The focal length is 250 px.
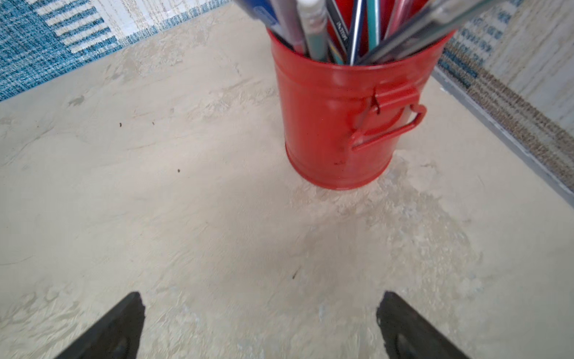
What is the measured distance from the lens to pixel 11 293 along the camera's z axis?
0.189 meters

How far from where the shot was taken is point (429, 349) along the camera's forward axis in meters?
0.076

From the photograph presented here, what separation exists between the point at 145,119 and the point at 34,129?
156 millimetres

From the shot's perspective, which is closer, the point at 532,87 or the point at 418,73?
the point at 418,73

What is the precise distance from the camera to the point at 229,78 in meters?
0.274

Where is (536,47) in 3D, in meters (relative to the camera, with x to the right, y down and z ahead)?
(0.198, -0.099, 0.215)

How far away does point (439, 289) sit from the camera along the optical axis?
17.0 cm

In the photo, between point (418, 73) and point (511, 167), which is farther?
point (511, 167)

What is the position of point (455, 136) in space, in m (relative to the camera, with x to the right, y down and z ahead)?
(0.136, -0.033, 0.216)

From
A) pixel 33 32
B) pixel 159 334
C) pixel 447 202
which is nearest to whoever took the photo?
pixel 159 334

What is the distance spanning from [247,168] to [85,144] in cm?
19.5

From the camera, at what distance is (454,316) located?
16.3 cm

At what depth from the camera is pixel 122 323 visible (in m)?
0.078

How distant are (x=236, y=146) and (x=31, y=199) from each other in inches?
8.69

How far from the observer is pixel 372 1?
0.145 meters

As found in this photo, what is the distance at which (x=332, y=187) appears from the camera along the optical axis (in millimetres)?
202

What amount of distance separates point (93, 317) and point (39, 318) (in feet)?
0.161

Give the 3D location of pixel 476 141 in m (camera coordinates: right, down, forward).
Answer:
(0.149, -0.029, 0.212)

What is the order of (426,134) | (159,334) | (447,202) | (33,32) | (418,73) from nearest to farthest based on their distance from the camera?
(418,73), (159,334), (447,202), (426,134), (33,32)

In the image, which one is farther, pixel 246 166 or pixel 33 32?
pixel 33 32

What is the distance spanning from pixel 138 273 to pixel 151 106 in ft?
0.569

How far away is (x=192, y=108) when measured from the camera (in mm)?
260

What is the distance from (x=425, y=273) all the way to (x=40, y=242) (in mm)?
320
